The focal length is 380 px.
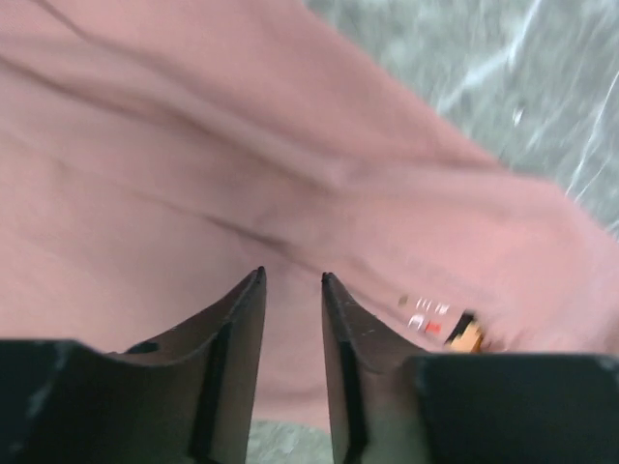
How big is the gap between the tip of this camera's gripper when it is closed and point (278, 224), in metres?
0.063

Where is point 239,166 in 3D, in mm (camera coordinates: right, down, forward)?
(-34, -33, 186)

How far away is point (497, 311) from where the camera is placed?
317 millimetres

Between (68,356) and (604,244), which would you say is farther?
(604,244)

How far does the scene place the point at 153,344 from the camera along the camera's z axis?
3.00 inches

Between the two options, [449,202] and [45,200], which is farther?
[449,202]

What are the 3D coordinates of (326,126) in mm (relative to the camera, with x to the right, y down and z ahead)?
(10, -57, 198)

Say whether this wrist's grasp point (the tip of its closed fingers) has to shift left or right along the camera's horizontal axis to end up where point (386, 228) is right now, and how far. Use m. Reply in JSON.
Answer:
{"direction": "right", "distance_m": 0.055}

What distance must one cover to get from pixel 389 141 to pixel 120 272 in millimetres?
158

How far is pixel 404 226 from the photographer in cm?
24.4

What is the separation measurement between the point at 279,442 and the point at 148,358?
237 millimetres

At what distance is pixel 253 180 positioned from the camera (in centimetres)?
19.2

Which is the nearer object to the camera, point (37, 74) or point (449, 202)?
point (37, 74)

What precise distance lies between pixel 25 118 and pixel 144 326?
0.108m

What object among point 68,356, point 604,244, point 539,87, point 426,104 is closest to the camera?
point 68,356

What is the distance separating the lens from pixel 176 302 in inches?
7.79

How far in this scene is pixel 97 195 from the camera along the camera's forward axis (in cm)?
16.5

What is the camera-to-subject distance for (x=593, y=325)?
402mm

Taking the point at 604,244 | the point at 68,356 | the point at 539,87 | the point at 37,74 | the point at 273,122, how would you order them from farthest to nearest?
the point at 604,244 > the point at 539,87 > the point at 273,122 > the point at 37,74 > the point at 68,356

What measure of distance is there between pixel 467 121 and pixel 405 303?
0.127 m

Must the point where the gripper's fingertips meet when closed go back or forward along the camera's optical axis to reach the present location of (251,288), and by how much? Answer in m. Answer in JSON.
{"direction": "back", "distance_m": 0.029}

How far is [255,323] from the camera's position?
0.119 m

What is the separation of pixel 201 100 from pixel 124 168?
0.046 metres

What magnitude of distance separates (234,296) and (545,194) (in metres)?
0.276

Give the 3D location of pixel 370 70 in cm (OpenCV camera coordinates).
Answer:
(3.3, -8.6, 19.7)

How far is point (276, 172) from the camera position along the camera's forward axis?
195mm

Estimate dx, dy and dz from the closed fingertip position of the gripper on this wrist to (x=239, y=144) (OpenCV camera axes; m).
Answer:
(-0.027, -0.061, 0.033)
